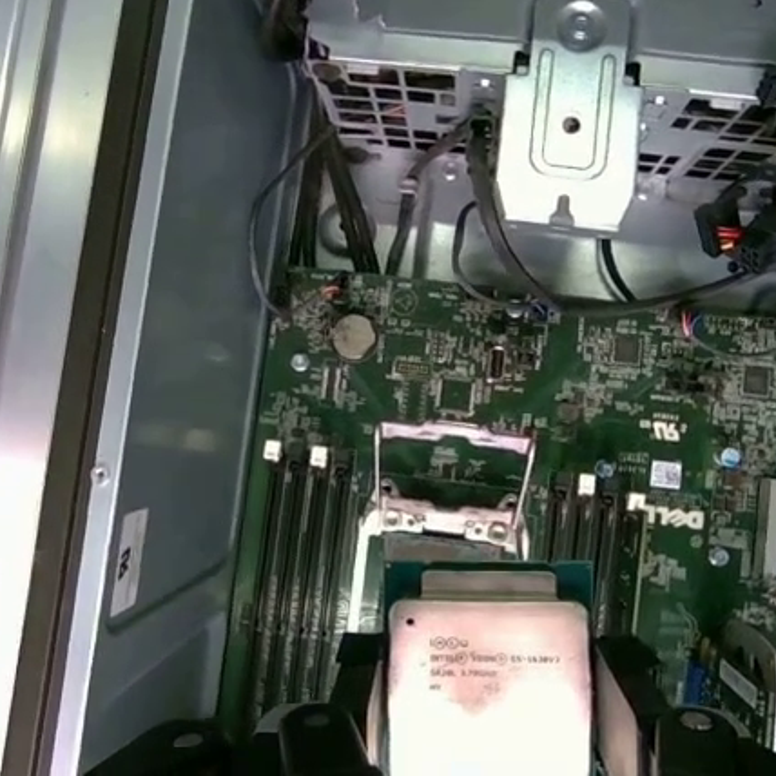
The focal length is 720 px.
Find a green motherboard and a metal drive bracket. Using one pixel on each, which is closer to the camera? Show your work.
Green motherboard: pixel (673, 445), depth ≈ 31.8 cm
Metal drive bracket: pixel (570, 131), depth ≈ 25.2 cm
Comparison: 25.2 < 31.8
Answer: metal drive bracket
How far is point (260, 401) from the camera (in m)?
0.33
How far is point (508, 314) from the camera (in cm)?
32.6
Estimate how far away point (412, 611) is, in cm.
14.7
